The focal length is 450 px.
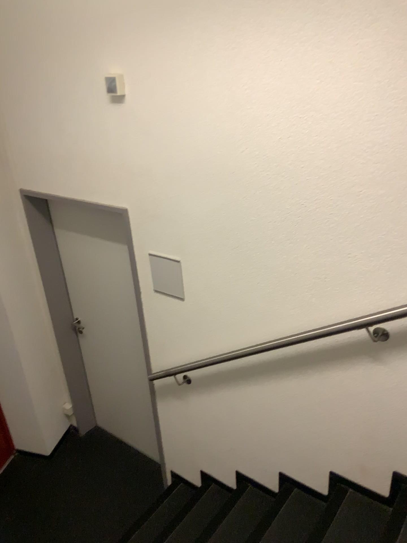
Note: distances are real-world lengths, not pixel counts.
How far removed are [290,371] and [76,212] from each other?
1.65 meters

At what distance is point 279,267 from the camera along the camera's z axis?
185cm

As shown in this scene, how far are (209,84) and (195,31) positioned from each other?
7.7 inches

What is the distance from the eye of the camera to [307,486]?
87.4 inches

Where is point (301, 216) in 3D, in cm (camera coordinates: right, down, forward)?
(37, -19, 170)

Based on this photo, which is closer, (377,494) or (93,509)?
(377,494)

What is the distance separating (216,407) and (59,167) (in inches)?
62.5

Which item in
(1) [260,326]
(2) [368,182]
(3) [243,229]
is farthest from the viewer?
(1) [260,326]

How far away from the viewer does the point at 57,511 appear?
9.81 ft

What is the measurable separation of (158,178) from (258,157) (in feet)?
1.79

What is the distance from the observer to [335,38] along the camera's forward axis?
1.39 m

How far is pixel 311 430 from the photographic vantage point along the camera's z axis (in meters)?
2.07

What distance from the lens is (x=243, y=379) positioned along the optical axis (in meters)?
2.24

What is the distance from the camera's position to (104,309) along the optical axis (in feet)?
9.97

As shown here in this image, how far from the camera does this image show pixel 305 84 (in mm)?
1502

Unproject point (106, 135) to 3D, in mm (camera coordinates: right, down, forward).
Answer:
(-470, -631, 2184)

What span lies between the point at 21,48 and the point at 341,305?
206 centimetres

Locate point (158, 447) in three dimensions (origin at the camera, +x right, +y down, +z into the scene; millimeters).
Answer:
(-287, 1196, 2953)

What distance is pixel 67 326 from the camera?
329cm

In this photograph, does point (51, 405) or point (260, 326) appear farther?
point (51, 405)

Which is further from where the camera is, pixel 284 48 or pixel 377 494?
pixel 377 494

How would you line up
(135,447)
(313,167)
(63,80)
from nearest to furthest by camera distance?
(313,167) < (63,80) < (135,447)

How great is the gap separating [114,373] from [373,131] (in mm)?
2499
